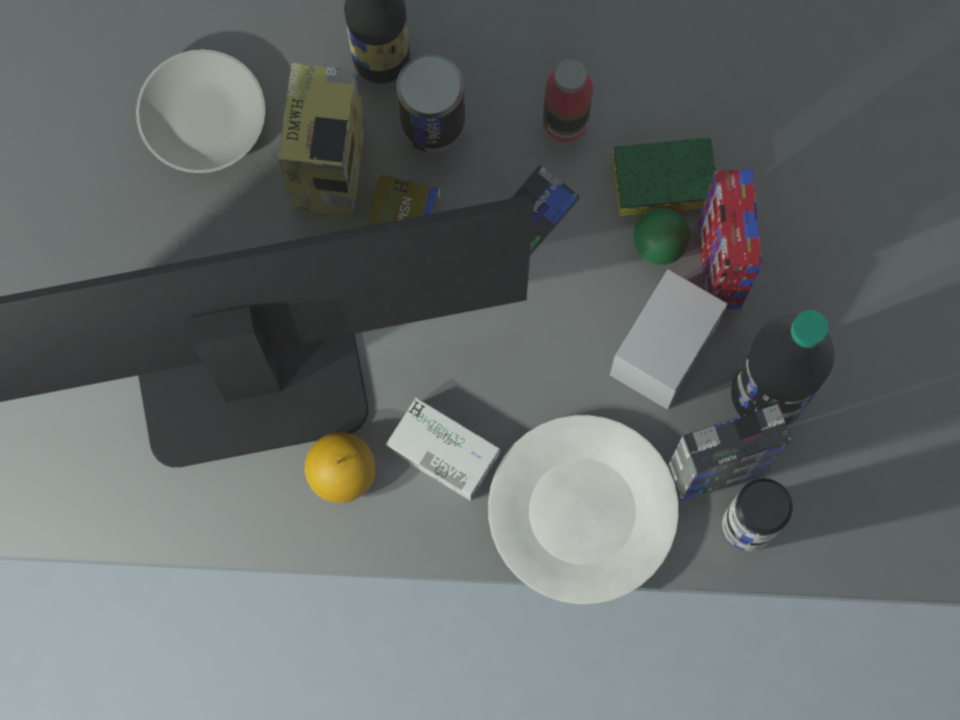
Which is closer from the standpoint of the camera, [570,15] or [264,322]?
[264,322]

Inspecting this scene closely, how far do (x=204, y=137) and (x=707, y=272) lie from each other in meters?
0.53

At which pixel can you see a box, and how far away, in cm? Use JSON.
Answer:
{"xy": [443, 449], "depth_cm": 224.0}

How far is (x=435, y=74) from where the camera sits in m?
2.23

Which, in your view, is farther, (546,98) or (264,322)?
(546,98)

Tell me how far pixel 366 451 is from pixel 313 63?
0.42 meters

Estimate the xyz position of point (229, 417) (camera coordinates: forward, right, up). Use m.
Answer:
(2.271, -0.249, -0.057)

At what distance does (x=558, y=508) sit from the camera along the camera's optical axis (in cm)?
225.8

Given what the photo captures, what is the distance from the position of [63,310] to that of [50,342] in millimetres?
104

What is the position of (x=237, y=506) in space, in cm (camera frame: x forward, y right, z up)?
(226.3, -24.0, -14.5)

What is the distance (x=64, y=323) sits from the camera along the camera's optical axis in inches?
76.99

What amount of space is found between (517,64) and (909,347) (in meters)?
0.49

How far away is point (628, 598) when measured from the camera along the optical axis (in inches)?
122.52

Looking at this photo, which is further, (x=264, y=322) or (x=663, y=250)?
(x=663, y=250)

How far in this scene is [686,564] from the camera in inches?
88.59

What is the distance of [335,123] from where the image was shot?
215.9 centimetres

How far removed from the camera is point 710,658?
10.155 feet

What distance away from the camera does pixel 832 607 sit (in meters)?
3.11
